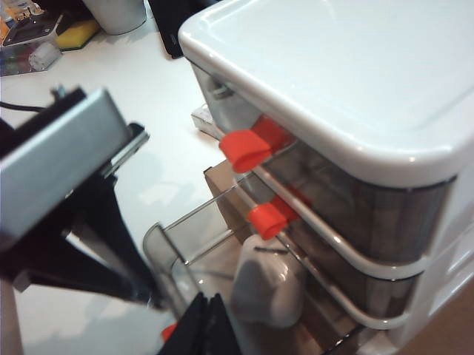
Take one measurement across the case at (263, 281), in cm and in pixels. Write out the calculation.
Real size ≈ 4.4 cm
Opposite edges: (234, 275), (304, 290)
Size in pixels = sqrt((304 - 234)^2 + (290 - 275)^2) = 72 px
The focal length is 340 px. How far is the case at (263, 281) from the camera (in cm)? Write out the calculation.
Distance from the camera = focal length * real size / size in pixels = 340 * 4.4 / 72 = 20.8 cm
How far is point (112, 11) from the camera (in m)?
0.834
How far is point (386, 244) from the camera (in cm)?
11.0
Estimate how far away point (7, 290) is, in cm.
39.5
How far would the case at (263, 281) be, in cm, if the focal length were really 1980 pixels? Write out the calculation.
Distance from the camera = focal length * real size / size in pixels = 1980 * 4.4 / 72 = 121.0 cm
